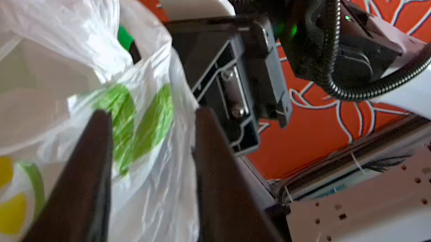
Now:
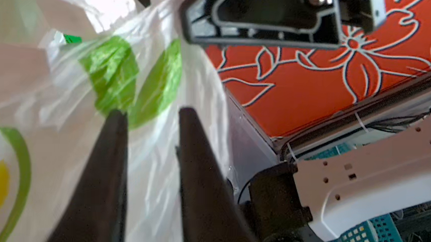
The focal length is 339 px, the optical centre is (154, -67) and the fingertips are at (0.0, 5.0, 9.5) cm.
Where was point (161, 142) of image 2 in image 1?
[154, 171]
